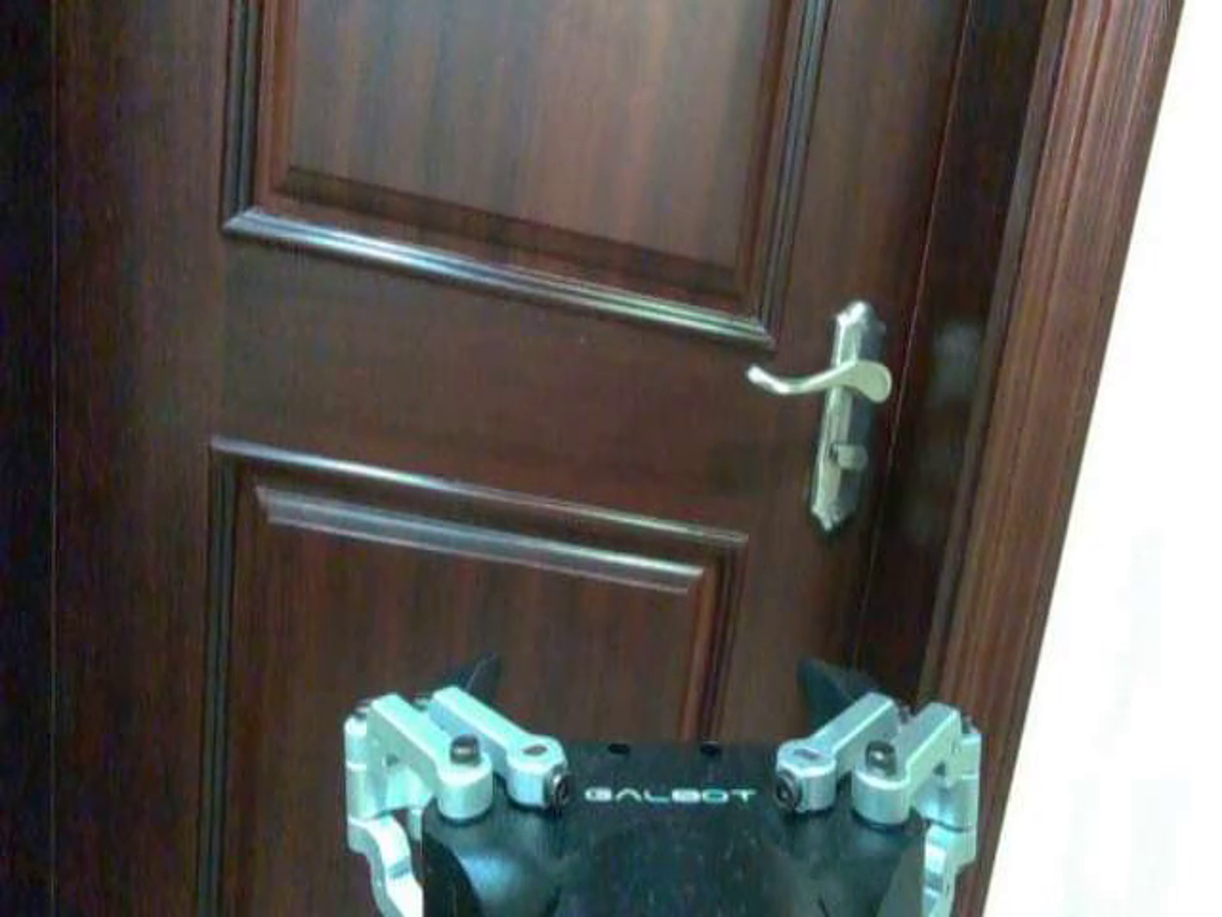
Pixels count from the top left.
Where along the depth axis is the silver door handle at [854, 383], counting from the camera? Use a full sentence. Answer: Seen from the camera, the silver door handle at [854, 383] lies at a depth of 50.0 cm.
